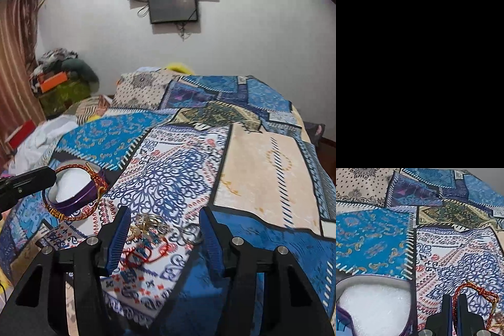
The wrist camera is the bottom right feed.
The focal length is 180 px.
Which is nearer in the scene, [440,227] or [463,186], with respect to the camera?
[440,227]

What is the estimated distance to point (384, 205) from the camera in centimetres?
54.1

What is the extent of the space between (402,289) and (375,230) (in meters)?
0.17

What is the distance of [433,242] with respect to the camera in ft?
1.10

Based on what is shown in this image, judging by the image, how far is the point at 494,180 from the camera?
153.4 cm

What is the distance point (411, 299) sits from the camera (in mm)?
202

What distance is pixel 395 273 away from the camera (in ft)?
0.88

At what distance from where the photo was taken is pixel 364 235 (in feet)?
1.04

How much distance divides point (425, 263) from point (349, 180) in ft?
1.41

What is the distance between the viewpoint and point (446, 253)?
1.048 ft

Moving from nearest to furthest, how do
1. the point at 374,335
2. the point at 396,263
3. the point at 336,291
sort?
1. the point at 374,335
2. the point at 336,291
3. the point at 396,263

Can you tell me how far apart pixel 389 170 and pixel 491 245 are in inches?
19.63

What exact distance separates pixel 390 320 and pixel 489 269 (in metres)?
0.16

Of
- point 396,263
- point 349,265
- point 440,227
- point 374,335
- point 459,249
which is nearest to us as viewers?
point 374,335

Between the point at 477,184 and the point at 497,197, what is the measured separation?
114 mm

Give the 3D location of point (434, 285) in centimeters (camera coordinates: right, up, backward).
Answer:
(2.1, -5.0, -25.9)

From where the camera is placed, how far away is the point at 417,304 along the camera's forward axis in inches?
9.18

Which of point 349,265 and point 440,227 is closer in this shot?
point 349,265

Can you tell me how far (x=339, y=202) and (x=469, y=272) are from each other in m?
0.47

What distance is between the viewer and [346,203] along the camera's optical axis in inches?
20.19

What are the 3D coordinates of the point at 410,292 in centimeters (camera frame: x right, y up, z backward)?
(-1.3, -4.8, -21.1)

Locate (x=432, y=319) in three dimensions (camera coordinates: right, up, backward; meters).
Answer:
(0.006, -0.037, -0.092)

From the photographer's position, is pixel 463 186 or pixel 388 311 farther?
pixel 463 186
